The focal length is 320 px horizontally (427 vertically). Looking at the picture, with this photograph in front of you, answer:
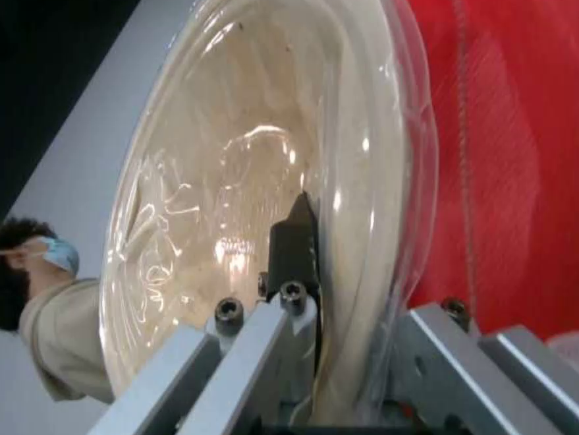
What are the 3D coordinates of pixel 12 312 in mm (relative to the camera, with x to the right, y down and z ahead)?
(-768, 198, 881)

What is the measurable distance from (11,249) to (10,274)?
0.083 meters

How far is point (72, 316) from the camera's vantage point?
0.699 metres

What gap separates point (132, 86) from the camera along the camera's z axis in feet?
13.208

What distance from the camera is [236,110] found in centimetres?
19.4

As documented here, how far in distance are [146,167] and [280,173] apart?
9.4cm

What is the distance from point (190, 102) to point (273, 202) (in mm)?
74

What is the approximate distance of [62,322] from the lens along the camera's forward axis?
701 millimetres

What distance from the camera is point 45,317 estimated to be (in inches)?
28.33

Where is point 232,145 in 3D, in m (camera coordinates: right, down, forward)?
(-0.035, -0.034, 0.199)

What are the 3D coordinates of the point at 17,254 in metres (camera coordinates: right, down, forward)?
(-0.811, 0.082, 0.949)

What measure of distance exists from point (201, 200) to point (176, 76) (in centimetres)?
6.0

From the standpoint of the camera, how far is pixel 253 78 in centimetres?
18.2

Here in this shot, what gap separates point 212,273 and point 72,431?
2.761 metres

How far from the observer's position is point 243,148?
19.6cm

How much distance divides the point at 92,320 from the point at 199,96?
64.7 cm

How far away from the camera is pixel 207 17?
18.3cm

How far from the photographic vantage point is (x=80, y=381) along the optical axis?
72.1cm
